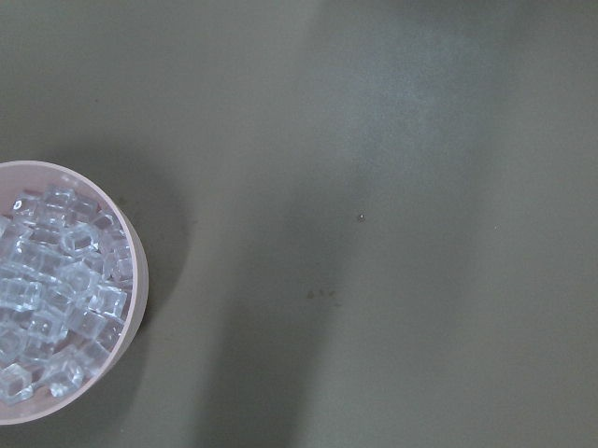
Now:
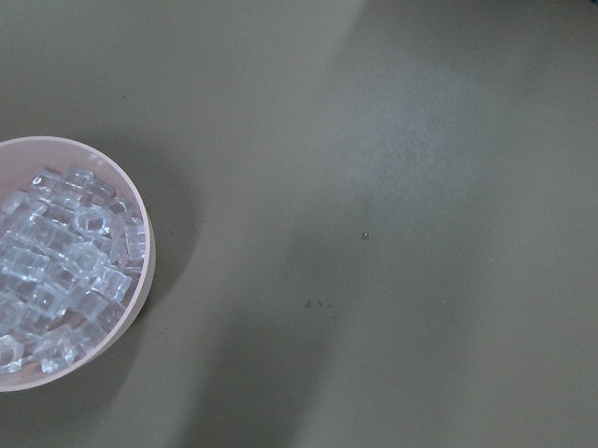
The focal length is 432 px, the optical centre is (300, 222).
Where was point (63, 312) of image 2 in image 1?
[65, 333]
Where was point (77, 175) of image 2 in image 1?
[56, 194]
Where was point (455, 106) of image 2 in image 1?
[444, 67]
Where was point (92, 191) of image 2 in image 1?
[75, 209]
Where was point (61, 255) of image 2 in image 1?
[53, 278]
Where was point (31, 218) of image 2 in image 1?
[17, 245]
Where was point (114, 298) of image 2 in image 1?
[112, 314]
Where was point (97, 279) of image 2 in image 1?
[93, 298]
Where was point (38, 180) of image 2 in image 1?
[19, 204]
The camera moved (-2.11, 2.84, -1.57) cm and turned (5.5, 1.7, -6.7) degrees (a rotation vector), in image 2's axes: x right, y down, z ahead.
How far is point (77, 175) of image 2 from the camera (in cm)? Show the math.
Same point in image 1: (56, 194)
Lens distortion: small
With the camera's turn undone = (56, 194) rotated by (-5.5, -1.7, 6.7) degrees = (43, 206)
Parallax in x = 43 - 77 = -34 px
Pixels from centre = 43 - 300 = -257 px
Depth = (focal length · move right - pixels from centre · move ahead) / parallax = (432 · (-2.11) - (-257) · (-1.57)) / (-34) = (-911.52 - 403.49) / (-34) = -1315.01 / (-34) = 38.7 cm
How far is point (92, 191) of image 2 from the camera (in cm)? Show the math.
Same point in image 1: (75, 209)
Lens distortion: small
With the camera's turn undone = (75, 209) rotated by (-5.5, -1.7, 6.7) degrees = (59, 223)
Parallax in x = 59 - 92 = -33 px
Pixels from centre = 59 - 300 = -241 px
Depth = (focal length · move right - pixels from centre · move ahead) / parallax = (432 · (-2.11) - (-241) · (-1.57)) / (-33) = (-911.52 - 378.37) / (-33) = -1289.89 / (-33) = 39.1 cm
